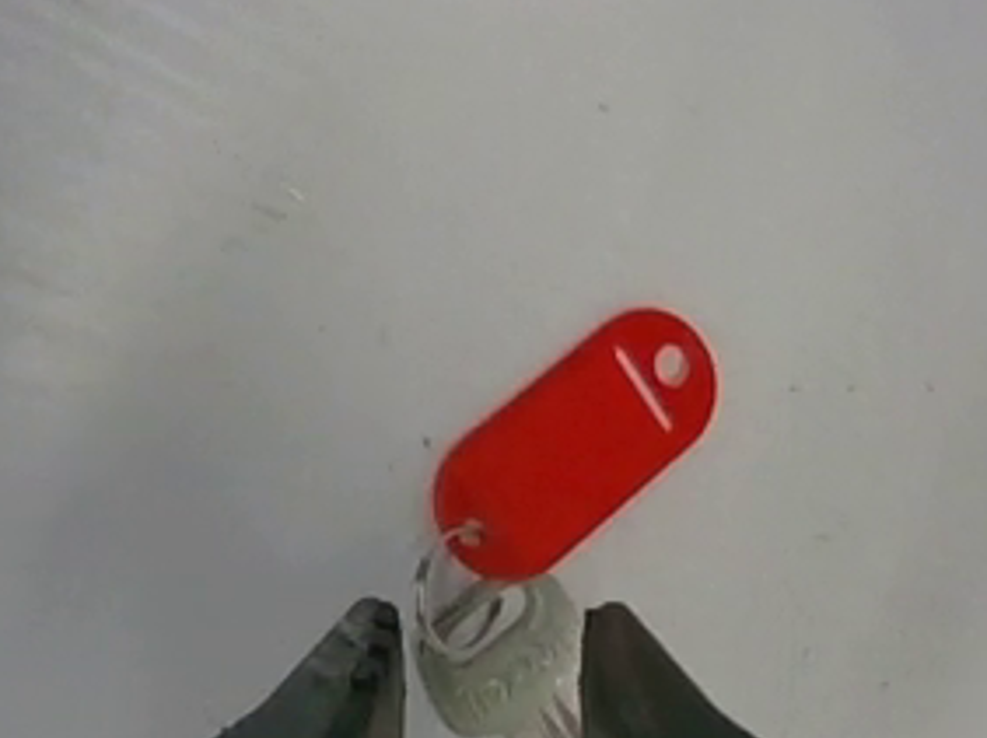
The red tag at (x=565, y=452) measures 2.2 cm across.
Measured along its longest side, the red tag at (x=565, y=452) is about 4.8 cm.
